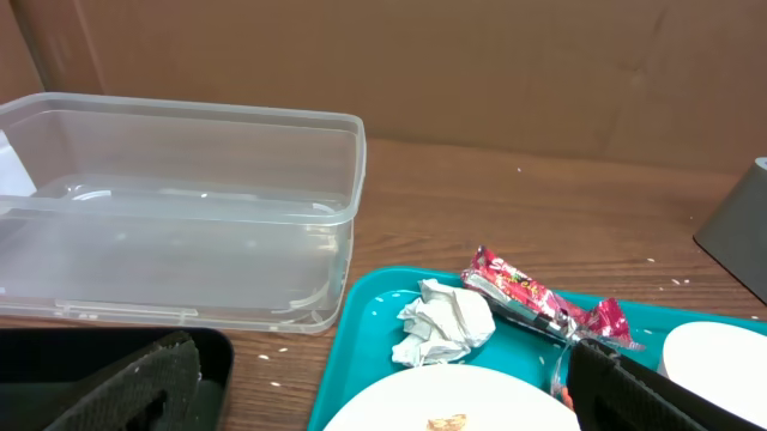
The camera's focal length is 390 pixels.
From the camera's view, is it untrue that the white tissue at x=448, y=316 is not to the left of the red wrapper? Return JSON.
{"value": "yes"}
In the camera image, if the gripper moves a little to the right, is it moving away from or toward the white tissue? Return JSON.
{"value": "toward"}
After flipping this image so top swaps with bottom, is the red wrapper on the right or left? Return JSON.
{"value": "right"}
